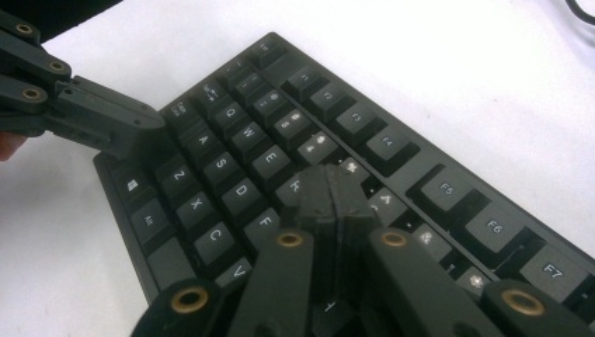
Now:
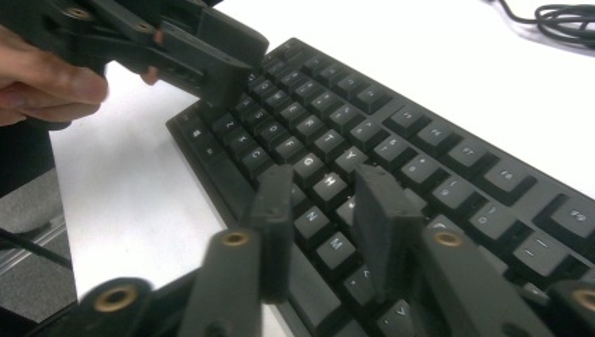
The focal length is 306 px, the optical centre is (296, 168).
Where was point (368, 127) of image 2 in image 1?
[387, 203]
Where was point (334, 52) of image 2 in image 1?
[329, 54]
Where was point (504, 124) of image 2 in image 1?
[580, 192]
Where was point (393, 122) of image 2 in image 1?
[425, 198]
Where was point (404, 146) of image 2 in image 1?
[447, 249]
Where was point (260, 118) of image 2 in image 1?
[223, 169]
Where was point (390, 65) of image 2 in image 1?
[407, 79]
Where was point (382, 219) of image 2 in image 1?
on the gripper
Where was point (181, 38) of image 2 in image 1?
moved
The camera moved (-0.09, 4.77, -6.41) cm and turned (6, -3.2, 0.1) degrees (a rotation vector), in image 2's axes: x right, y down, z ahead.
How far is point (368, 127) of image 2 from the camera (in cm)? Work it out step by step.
Match in image 1: (387, 203)
Lens distortion: small
With the camera's turn undone = (387, 203) rotated by (-6, 3.2, -0.1) degrees = (408, 237)
Shift in y = 237 − 127 = 110 px
Pixels from centre = 237 − 168 = 69 px
Depth = (focal length × move down − pixels from centre × move ahead) ÷ shift = (306 × 4.77 − 69 × (-6.41)) ÷ 110 = (1459.62 − (-442.29)) ÷ 110 = 1901.91 ÷ 110 = 17.3 cm
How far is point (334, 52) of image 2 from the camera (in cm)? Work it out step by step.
Match in image 1: (329, 54)
Lens distortion: small
With the camera's turn undone = (329, 54) rotated by (-6, 3.2, -0.1) degrees = (345, 88)
Shift in y = 88 − 52 = 36 px
Pixels from centre = 88 − 168 = -80 px
Depth = (focal length × move down − pixels from centre × move ahead) ÷ shift = (306 × 4.77 − (-80) × (-6.41)) ÷ 36 = (1459.62 − 512.8) ÷ 36 = 946.82 ÷ 36 = 26.3 cm
